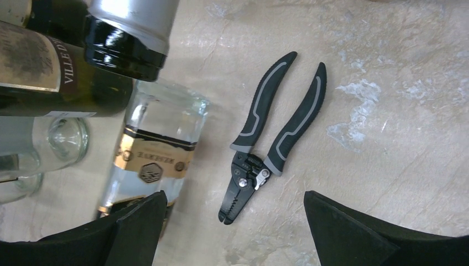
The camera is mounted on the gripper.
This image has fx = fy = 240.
[request] What is the fingertip distance to the whisky bottle at <52, 86> in centimeters? Format: JSON
[reply] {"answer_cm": 18.1}
[request] Does the TCP fall short of the dark bottle at <51, 16> after 42 cm along its heading? Format: JSON
[reply] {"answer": false}
[request] To center the gripper on the dark bottle at <51, 16>, go left or right? Format: JSON
[reply] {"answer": "left"}
[request] Determine whether the gripper is lined up with the pliers to a tolerance of 3 cm. Format: JSON
[reply] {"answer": false}
[request] Still short of the pliers after the jaws advance 3 cm straight ahead? Format: JSON
[reply] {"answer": true}
